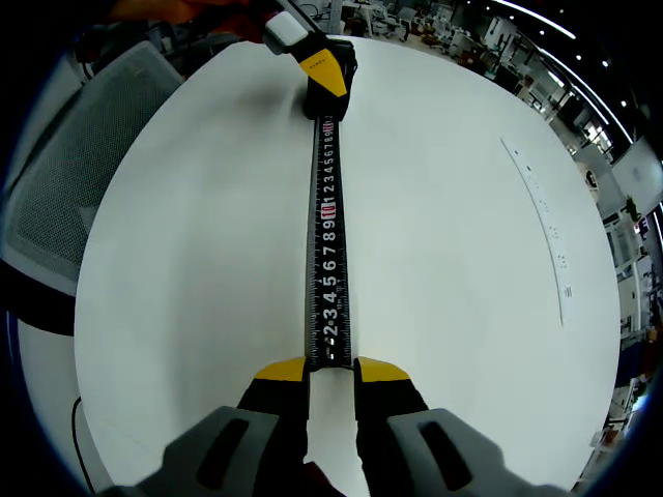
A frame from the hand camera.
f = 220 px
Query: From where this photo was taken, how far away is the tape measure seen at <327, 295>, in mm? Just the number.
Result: 123
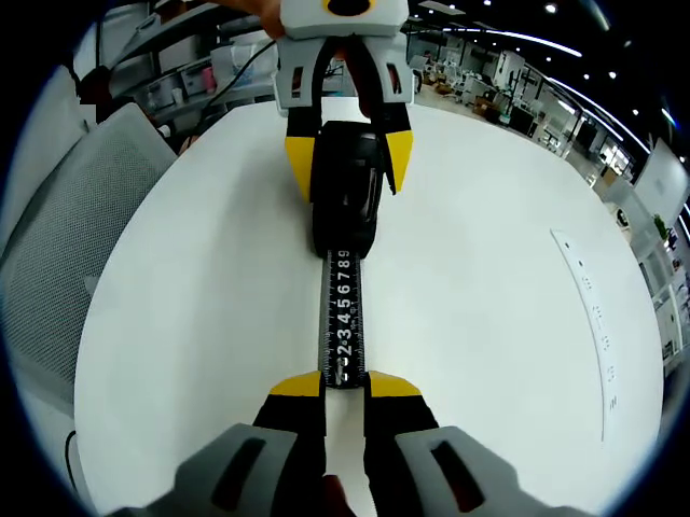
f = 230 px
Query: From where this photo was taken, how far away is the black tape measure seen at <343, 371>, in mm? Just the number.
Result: 115
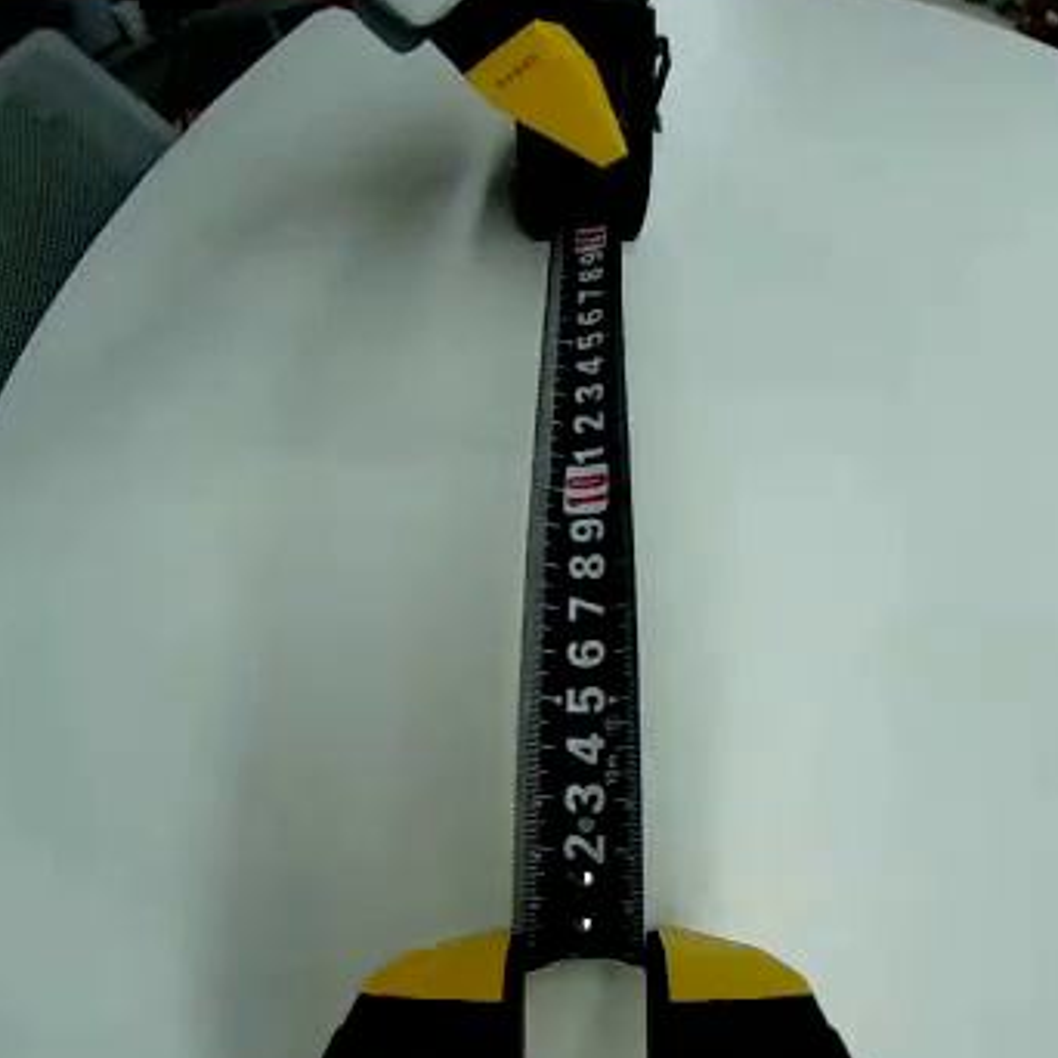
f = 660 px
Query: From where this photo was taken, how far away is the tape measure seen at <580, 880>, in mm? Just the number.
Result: 113
